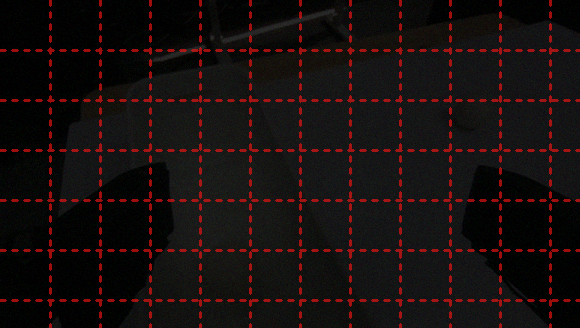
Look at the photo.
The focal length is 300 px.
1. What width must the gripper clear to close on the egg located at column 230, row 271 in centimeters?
About 3.9 centimetres.
